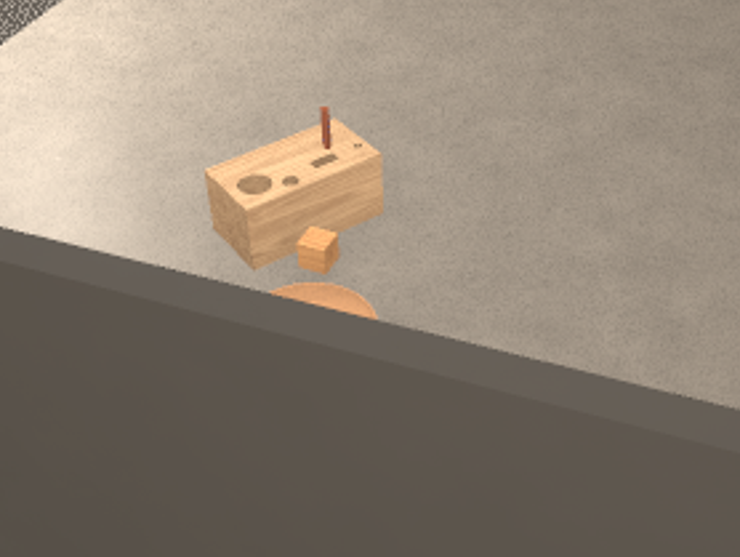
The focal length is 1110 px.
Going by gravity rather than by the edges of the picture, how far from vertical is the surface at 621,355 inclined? 90 deg
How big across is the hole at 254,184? 36 millimeters
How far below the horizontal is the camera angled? 40 deg
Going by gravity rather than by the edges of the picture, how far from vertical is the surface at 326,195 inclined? 0 deg
